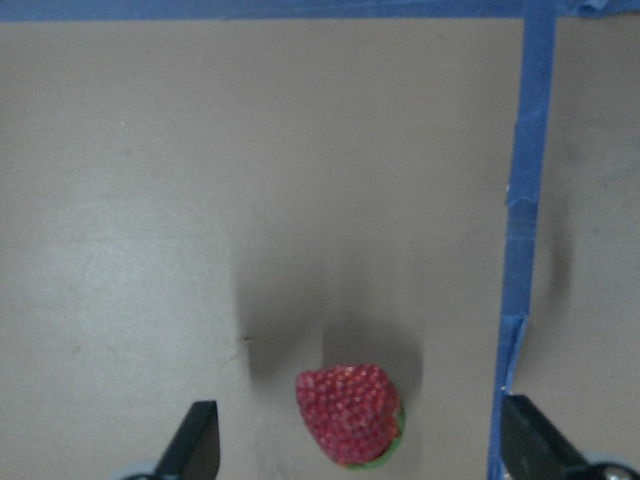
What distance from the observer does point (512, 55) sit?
0.478 feet

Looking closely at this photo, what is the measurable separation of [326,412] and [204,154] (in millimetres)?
91

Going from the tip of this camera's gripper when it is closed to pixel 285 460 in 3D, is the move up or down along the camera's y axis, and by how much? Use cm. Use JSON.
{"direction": "down", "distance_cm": 2.3}

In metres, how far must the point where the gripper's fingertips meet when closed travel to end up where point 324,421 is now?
0.018

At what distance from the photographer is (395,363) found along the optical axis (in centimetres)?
16.5

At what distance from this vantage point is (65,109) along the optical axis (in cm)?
14.7

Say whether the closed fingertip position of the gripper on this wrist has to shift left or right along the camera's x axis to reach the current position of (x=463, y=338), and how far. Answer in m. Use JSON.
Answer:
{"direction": "right", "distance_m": 0.038}

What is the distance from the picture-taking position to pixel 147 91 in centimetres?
14.7

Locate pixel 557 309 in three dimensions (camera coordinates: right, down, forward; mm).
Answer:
(82, 24, 162)

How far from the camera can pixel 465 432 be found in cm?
17.1

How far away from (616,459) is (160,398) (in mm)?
171

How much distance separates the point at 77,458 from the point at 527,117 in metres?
0.198

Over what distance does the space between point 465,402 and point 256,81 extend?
0.133m

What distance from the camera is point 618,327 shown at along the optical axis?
0.163m

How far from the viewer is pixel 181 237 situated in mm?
156

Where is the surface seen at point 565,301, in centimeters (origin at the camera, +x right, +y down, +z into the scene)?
(8.5, 2.1, 16.1)

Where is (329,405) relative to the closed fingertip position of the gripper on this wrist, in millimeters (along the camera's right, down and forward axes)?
(-10, -6, -15)

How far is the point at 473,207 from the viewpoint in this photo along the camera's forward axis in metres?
0.155

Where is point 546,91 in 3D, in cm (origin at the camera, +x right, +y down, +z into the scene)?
(7.2, -4.8, 14.8)

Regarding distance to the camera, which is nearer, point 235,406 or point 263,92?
point 263,92

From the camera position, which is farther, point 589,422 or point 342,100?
point 589,422

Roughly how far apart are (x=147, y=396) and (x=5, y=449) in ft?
0.190

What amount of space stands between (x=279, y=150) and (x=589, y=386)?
0.139 meters

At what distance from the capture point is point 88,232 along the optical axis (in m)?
0.155

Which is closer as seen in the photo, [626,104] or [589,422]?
[626,104]
